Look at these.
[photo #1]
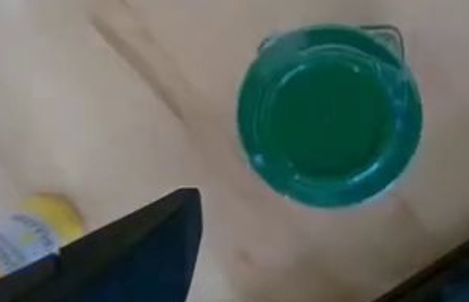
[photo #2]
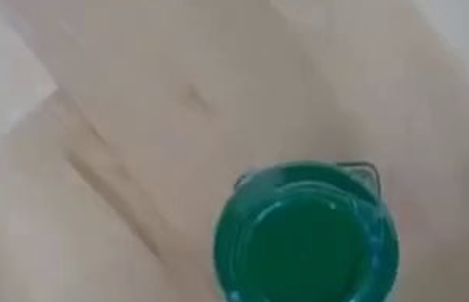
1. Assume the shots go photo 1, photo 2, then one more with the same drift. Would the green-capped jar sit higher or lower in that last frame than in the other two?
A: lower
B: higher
A
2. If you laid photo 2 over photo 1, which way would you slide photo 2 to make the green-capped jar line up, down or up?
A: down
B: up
B
